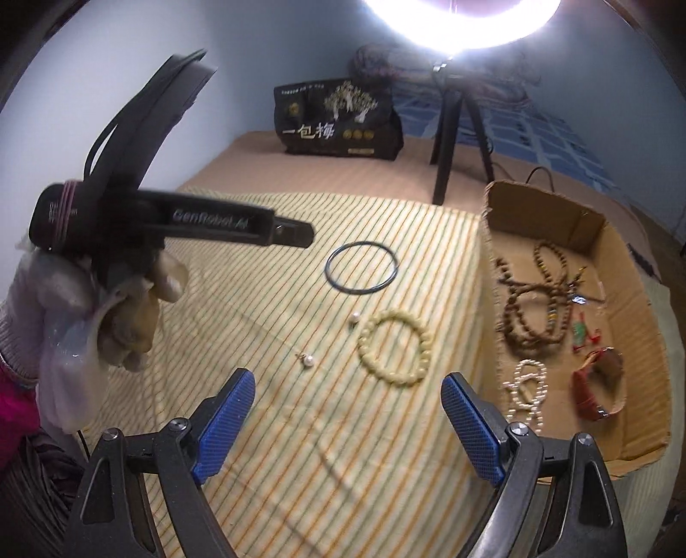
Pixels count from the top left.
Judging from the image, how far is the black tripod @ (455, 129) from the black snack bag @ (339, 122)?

They're about 21.2 cm apart.

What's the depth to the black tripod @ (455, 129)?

It's about 25.6 cm away.

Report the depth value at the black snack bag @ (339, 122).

It's roughly 38.0 cm from the lens.

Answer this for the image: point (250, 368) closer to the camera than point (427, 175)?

yes

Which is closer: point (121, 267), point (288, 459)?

The closer one is point (121, 267).

